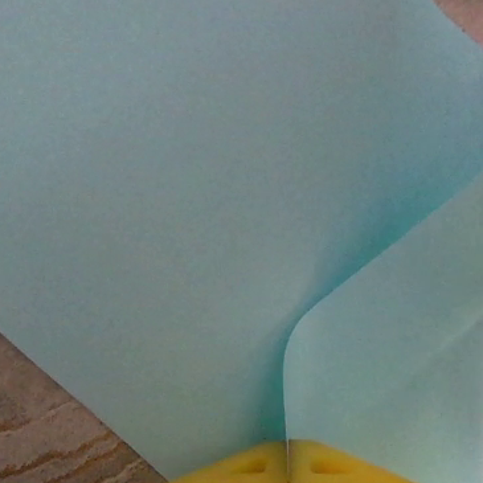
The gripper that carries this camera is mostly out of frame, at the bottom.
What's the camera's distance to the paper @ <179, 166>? About 3.3 inches.
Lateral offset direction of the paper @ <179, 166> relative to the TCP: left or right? Left.
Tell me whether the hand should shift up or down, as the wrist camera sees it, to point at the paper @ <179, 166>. Up.
